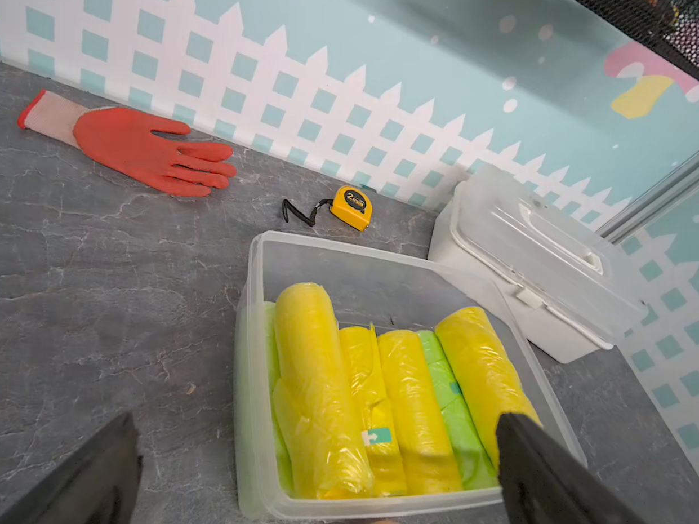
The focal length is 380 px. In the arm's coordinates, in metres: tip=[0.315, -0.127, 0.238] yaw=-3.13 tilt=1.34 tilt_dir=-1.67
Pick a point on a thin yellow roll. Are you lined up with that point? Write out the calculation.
Thin yellow roll: pixel (314, 399)
Spot straight below the gripper: below the image
Offset right in the image ≈ 0.061 m
Offset up in the image ≈ 0.078 m
Image right, in the arm's axes = (cos(yaw), sin(yaw)) = (cos(-3.13), sin(-3.13)) = (-1.000, -0.012)
Image up, in the arm's axes = (-sin(yaw), cos(yaw)) = (0.012, -1.000)
Move = offset right × image right + offset up × image up = 0.061 × (-1.000, -0.012) + 0.078 × (0.012, -1.000) = (-0.060, -0.079) m
Goal = tip + move = (0.315, -0.127) + (-0.060, -0.079) = (0.255, -0.206) m
Distance to move = √((-0.060)² + (-0.079)²) = 0.099 m
Lined up (within 0.02 m)? 0.099 ≥ 0.02, so no
